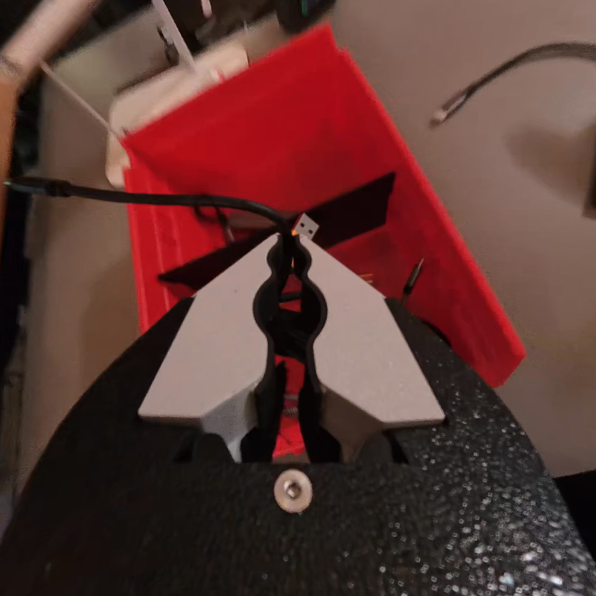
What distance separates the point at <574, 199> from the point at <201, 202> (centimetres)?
Approximately 29.9 cm.

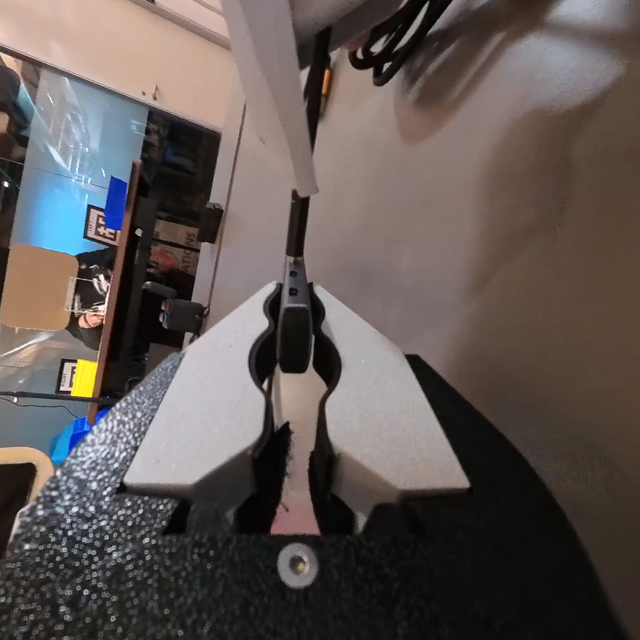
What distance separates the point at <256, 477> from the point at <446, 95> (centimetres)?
Approximately 16.7 cm.

